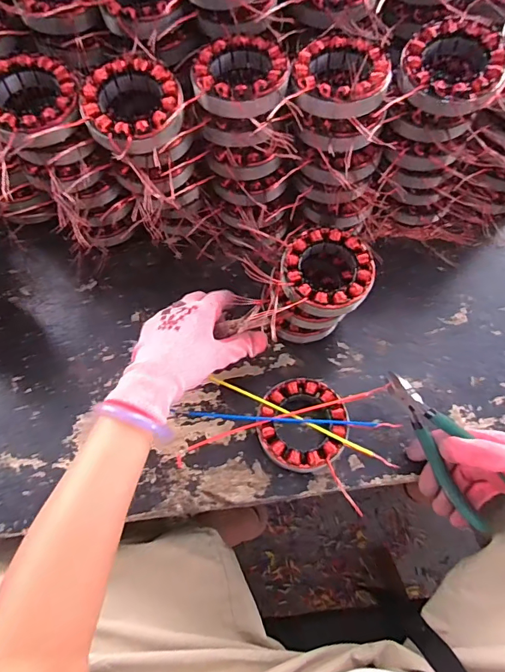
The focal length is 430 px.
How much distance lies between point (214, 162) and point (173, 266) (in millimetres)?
136

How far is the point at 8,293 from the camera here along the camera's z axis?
0.513 m

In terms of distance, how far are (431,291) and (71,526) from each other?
1.424 ft

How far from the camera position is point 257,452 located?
0.435 meters

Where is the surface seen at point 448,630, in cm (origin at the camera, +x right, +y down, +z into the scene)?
(22.3, 33.5, 49.1)

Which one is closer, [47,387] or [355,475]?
[355,475]

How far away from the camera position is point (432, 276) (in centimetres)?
51.1

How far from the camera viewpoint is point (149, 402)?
0.350 meters

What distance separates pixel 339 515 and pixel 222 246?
2.220 feet

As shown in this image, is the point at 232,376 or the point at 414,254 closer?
the point at 232,376

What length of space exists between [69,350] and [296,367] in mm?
255

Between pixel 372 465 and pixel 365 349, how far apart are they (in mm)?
125

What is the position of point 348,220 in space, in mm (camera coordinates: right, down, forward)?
(106, -128, 480)

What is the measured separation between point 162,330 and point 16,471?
8.40 inches

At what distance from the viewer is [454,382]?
458mm

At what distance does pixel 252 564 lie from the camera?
911 mm

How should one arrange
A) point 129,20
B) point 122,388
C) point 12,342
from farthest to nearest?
point 12,342 > point 129,20 > point 122,388

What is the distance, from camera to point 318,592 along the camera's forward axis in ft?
2.882

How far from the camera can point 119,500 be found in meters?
0.333

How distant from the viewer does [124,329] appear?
496 mm

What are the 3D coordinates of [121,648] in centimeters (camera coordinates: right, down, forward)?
(-11.9, 28.5, 39.3)

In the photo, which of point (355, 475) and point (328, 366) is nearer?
point (355, 475)

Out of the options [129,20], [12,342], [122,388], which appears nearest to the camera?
[122,388]
